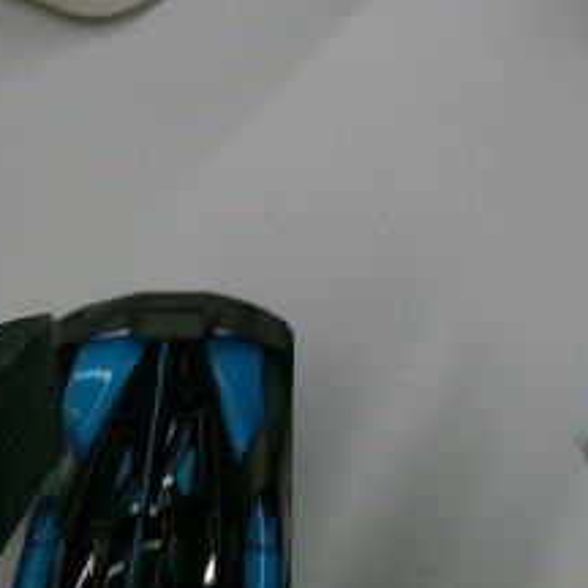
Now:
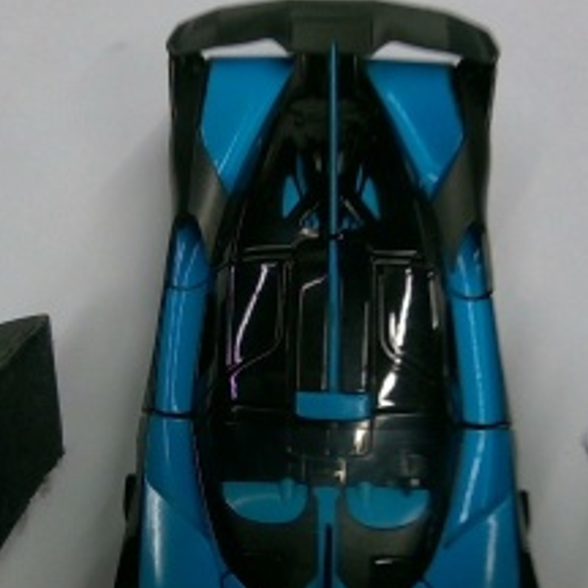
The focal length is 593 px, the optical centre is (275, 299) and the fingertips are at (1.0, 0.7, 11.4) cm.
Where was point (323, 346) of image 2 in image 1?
out of view
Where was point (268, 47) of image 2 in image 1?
[125, 332]
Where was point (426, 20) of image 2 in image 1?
[241, 312]
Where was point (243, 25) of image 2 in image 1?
[103, 319]
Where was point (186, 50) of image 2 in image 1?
[58, 341]
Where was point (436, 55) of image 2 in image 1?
[251, 339]
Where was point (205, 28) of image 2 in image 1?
[73, 324]
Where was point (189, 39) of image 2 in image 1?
[59, 333]
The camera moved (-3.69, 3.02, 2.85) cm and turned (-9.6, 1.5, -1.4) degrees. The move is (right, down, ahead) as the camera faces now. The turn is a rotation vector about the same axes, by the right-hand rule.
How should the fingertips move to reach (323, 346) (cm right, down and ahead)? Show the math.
In image 1: out of view, so can't triangulate
Depth: about 8.7 cm
Right of the camera = (x - centre x) * depth / focal length = (323 - 275) * 8.7 / 593 = 0.7 cm
Down from the camera = (y - centre y) * depth / focal length = (346 - 299) * 8.7 / 593 = 0.7 cm
From the fingertips = (right, down, depth) - fingertips = (0.7, 0.7, 8.7) - (1.0, 0.7, 11.4) = (-0.3, 0.0, -2.7) cm
If I closed now, would that point be between the fingertips? yes
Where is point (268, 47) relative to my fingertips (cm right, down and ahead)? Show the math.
In image 1: (125, 332)
Lens distortion: small
Corrected for the turn = (125, 332) rotated by (9.6, -1.5, 1.4) degrees = (108, 228)
Shift in y = 228 - 47 = 181 px
Pixels from centre = 228 - 299 = -71 px
Depth = (focal length * move down - pixels from centre * move ahead) / shift = (593 * 3.02 - (-71) * 2.85) / 181 = (1790.86 - (-202.35)) / 181 = 1993.21 / 181 = 11.0 cm
Right of the camera = (x - centre x) * depth / focal length = (268 - 275) * 11.0 / 593 = -0.1 cm
Down from the camera = (y - centre y) * depth / focal length = (47 - 299) * 11.0 / 593 = -4.7 cm
From the fingertips = (right, down, depth) - fingertips = (-0.1, -4.7, 11.0) - (1.0, 0.7, 11.4) = (-1.1, -5.4, -0.4) cm
If I closed now, would that point be between the fingertips? no
